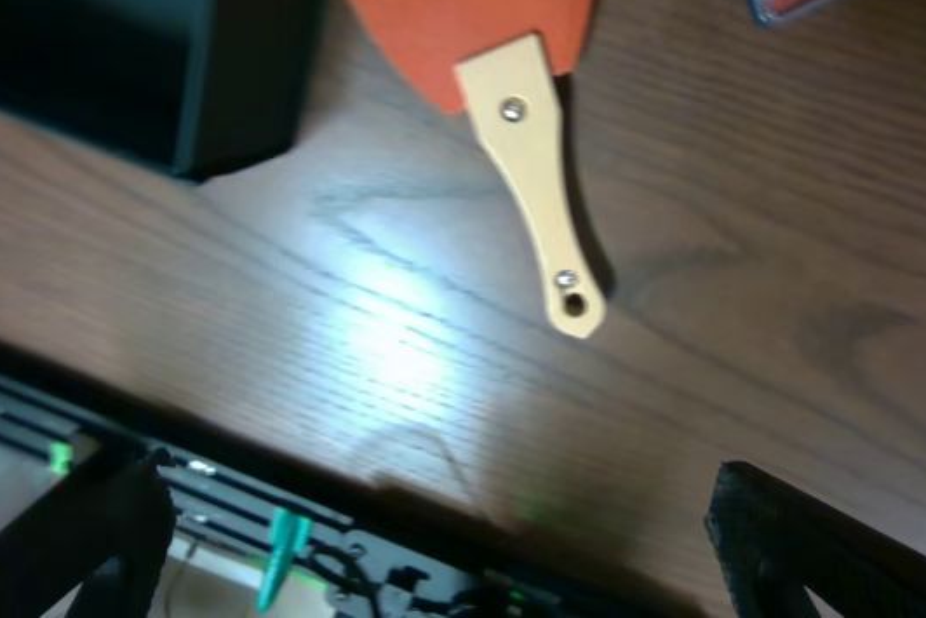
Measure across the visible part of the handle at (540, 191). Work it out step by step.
Actual size ≈ 12.7 cm
Opposite edges: (495, 49), (586, 334)
Apparent size = √((586 − 495)² + (334 − 49)²) = 299 px
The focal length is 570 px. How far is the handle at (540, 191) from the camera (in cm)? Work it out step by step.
Distance = focal length × actual size ÷ apparent size = 570 × 12.7 ÷ 299 = 24.2 cm
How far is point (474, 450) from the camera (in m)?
0.311
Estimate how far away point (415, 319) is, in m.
0.288
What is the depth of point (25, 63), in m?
0.263
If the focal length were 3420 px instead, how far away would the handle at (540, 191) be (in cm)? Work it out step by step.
Distance = focal length × actual size ÷ apparent size = 3420 × 12.7 ÷ 299 = 145.3 cm
